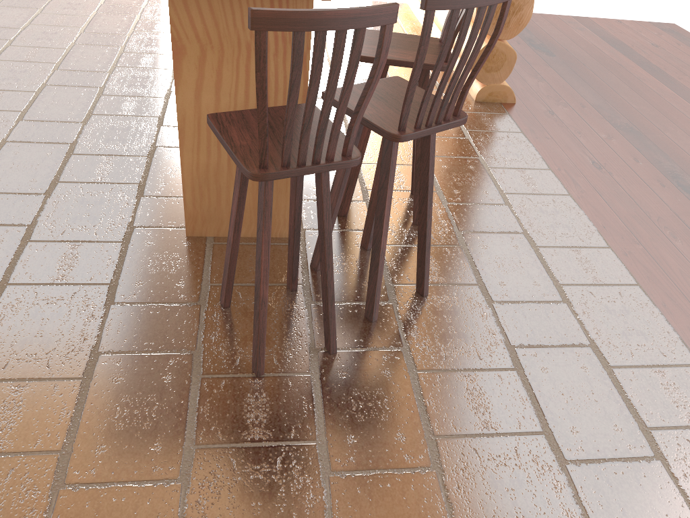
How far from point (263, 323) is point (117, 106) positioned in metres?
2.44

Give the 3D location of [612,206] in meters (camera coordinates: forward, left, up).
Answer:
(3.49, -1.56, 0.31)

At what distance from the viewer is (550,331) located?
2583 mm

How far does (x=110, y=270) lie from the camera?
8.56ft

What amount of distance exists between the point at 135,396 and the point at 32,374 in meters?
0.38

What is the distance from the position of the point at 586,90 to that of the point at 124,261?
4.04 meters

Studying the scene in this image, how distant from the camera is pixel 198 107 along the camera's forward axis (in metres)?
2.47

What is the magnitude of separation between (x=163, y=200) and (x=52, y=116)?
1.20 m

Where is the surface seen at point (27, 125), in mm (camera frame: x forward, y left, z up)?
(3554, 1890, 791)

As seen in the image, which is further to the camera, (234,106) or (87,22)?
(87,22)

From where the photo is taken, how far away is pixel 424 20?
1.73 metres

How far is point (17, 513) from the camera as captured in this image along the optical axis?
1.73m

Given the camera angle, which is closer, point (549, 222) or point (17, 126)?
point (549, 222)

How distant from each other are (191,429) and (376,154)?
2.20 m

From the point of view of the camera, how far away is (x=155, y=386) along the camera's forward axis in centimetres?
214

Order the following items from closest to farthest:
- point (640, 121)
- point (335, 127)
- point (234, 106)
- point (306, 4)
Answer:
point (335, 127)
point (306, 4)
point (234, 106)
point (640, 121)

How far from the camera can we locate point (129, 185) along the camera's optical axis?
316 centimetres

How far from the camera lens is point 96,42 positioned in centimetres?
472

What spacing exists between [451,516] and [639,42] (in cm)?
605

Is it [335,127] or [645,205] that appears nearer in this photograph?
[335,127]

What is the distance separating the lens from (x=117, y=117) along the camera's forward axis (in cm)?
375

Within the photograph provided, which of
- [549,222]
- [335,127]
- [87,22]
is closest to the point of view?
[335,127]

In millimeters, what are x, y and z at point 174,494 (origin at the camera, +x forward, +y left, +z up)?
(1829, 523, -719)
